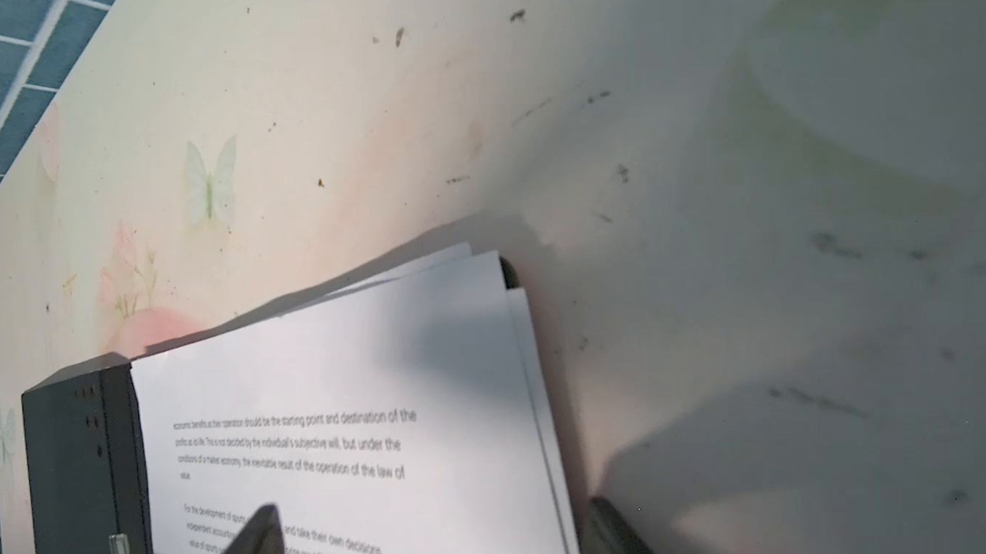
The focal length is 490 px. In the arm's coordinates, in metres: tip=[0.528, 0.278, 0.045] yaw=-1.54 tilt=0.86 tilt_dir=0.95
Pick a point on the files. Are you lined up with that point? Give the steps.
Files: pixel (356, 432)
Spot straight below the gripper: (473, 490)
Gap right in the image ≈ -0.038 m
Gap up in the image ≈ 0.003 m
Image right, in the arm's axes = (cos(yaw), sin(yaw)) = (cos(-1.54), sin(-1.54)) = (0.031, -1.000)
Image up, in the arm's axes = (-sin(yaw), cos(yaw)) = (1.000, 0.031)
Move = gap right × image right + gap up × image up = -0.038 × (0.031, -1.000) + 0.003 × (1.000, 0.031) = (0.002, 0.038) m
Goal = tip + move = (0.528, 0.278) + (0.002, 0.038) = (0.530, 0.316) m
Length of the move = √(0.002² + 0.038²) = 0.038 m
Lined up (within 0.02 m)? 0.038 ≥ 0.02, so no
